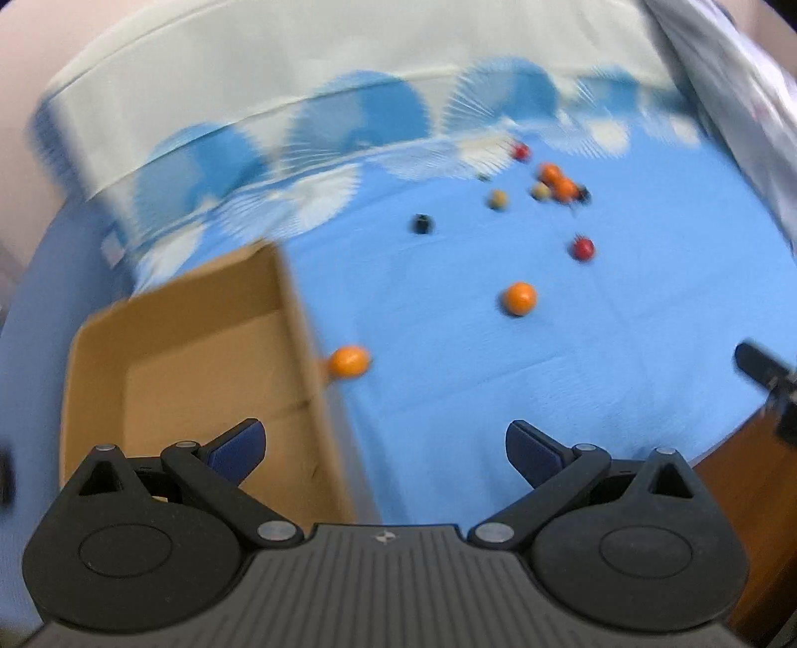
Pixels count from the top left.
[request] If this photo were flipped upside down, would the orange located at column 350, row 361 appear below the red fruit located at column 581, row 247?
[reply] No.
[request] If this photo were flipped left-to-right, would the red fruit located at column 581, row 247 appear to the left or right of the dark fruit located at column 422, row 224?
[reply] Left.
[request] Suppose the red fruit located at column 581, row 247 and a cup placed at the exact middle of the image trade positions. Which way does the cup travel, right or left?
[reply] Right.
